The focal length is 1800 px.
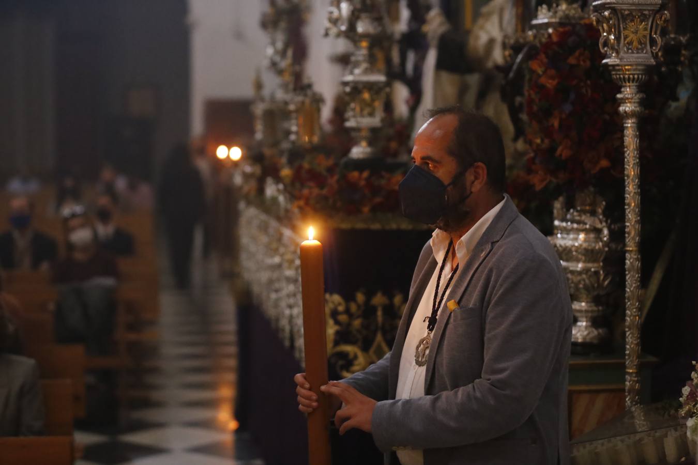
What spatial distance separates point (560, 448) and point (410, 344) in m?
0.44

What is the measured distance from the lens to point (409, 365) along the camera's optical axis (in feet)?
13.7

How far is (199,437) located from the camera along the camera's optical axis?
1199 centimetres

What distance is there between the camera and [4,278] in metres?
14.1

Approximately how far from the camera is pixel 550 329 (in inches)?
148

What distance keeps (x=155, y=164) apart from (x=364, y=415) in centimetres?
3605

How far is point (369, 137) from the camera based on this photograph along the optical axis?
834 cm

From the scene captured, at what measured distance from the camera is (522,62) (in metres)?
6.78

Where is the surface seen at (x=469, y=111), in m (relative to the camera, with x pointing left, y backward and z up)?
(-0.27, -3.98, 0.27)

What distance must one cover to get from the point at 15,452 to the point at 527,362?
3044mm

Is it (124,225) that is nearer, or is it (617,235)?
(617,235)

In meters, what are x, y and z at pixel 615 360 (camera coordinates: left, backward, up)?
(-0.90, -6.09, -0.43)

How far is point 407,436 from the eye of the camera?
3.85 m

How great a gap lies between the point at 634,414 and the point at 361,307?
234cm

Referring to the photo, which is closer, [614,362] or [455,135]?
[455,135]

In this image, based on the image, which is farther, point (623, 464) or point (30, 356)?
point (30, 356)

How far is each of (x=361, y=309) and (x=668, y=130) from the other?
5.04ft

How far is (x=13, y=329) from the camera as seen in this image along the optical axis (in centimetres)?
812

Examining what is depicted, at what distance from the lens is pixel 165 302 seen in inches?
922

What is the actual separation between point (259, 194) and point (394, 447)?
7281 mm

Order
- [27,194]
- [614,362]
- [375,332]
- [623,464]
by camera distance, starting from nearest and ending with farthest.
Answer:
[623,464]
[614,362]
[375,332]
[27,194]

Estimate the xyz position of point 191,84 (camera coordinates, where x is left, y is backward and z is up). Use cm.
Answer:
(335, -3828, 314)

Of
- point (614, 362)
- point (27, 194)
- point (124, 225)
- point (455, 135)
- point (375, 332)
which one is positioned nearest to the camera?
point (455, 135)
